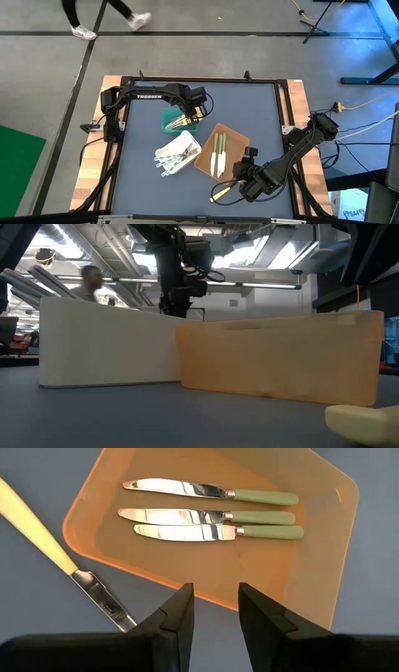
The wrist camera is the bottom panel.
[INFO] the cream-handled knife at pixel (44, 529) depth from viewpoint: 0.183 m
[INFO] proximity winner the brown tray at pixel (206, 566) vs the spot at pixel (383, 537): the brown tray at pixel (206, 566)
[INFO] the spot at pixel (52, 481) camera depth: 0.193 m
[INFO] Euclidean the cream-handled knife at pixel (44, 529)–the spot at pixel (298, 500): 0.296 m
